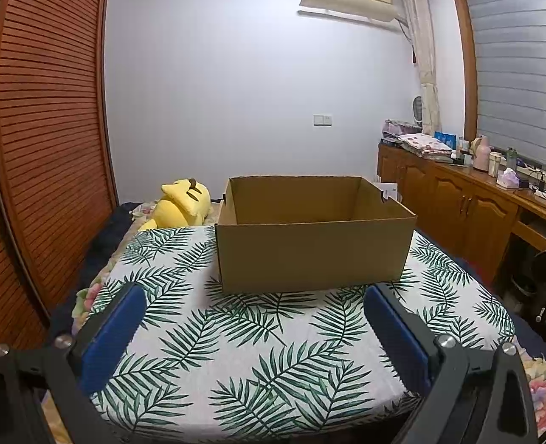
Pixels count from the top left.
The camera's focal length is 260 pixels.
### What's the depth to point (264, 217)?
Roughly 58.9 centimeters

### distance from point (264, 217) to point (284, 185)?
Roughly 8.4 centimeters

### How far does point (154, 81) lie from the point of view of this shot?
Roughly 175.7 centimeters

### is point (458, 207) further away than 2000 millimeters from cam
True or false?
False

